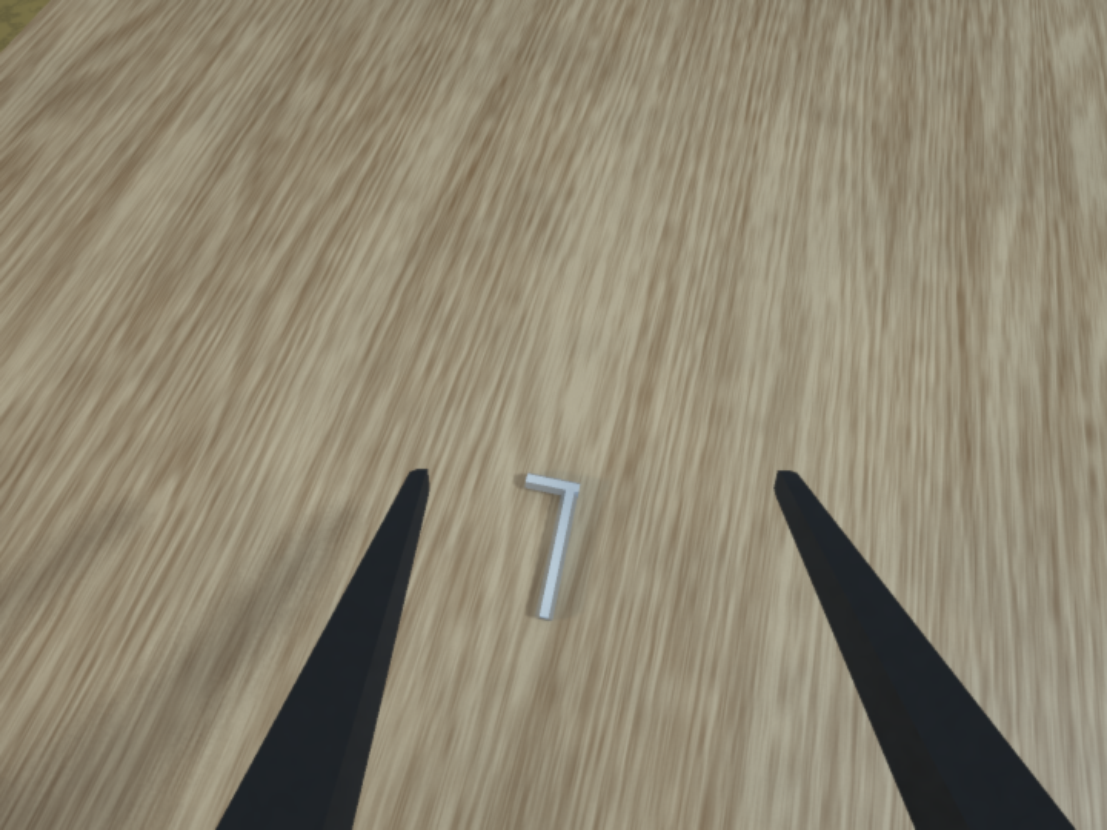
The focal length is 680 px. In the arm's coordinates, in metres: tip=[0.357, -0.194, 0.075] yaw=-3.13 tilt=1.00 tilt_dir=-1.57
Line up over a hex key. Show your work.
Hex key: at (557, 538)
Going straight down, the gripper lands at: (574, 592)
Gap right in the image ≈ -0.006 m
Gap up in the image ≈ 0.017 m
Image right, in the arm's axes = (cos(yaw), sin(yaw)) = (cos(-3.13), sin(-3.13)) = (-1.000, -0.012)
Image up, in the arm's axes = (-sin(yaw), cos(yaw)) = (0.012, -1.000)
Move = gap right × image right + gap up × image up = -0.006 × (-1.000, -0.012) + 0.017 × (0.012, -1.000) = (0.006, -0.017) m
Target = tip + move = (0.357, -0.194) + (0.006, -0.017) = (0.363, -0.211) m
Distance to move = √(0.006² + (-0.017)²) = 0.018 m
Already lined up (within 0.02 m)? 0.018 < 0.02, so yes
